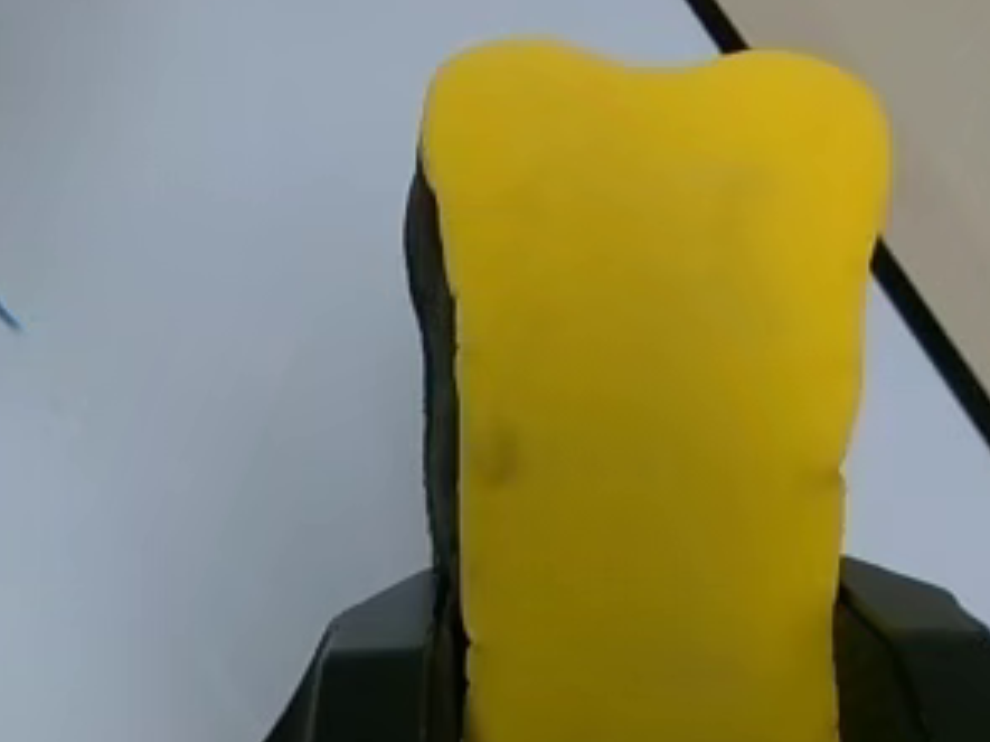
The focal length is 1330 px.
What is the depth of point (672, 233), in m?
0.091
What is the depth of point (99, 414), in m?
0.235
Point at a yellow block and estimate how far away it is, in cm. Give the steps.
Position in the image: (656, 229)
Edge pixels: (462, 517), (841, 529)
Size in pixels = √((841 − 462)² + (529 − 517)²) = 379 px
Real size ≈ 2.5 cm
Depth = focal length × real size / size in pixels = 1330 × 2.5 / 379 = 8.8 cm
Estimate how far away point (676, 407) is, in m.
0.088
